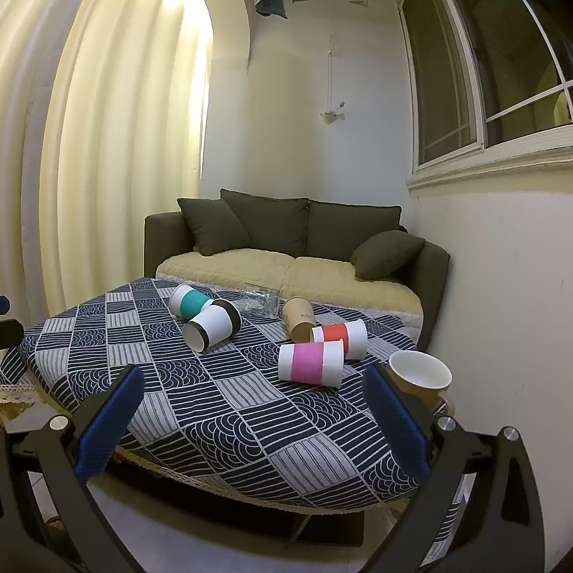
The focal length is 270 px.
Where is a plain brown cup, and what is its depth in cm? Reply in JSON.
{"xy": [296, 318], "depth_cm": 50.2}
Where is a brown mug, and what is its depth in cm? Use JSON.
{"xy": [422, 375], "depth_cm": 33.1}
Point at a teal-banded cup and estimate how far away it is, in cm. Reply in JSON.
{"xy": [190, 300], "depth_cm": 54.4}
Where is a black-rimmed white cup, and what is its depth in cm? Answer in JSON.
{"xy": [213, 327], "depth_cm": 45.4}
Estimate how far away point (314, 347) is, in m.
0.37
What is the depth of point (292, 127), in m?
1.48
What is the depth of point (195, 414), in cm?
30.8
